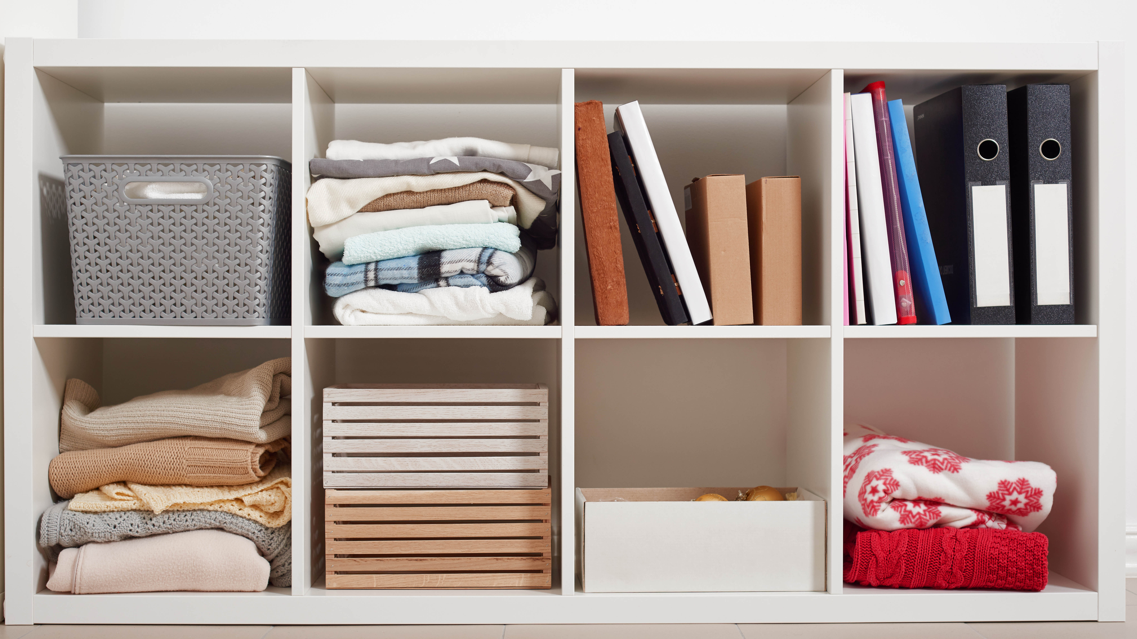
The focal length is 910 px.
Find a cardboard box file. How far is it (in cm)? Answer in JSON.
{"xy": [699, 541], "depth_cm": 119.2}
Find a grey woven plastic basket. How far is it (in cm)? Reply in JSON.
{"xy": [180, 238], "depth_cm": 117.2}
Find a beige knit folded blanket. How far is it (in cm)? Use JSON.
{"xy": [164, 464], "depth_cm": 118.4}
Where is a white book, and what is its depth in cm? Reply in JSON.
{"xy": [872, 214], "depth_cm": 119.1}
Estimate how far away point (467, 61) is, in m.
1.177
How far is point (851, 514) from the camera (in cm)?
123.7
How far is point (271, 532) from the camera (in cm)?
120.3
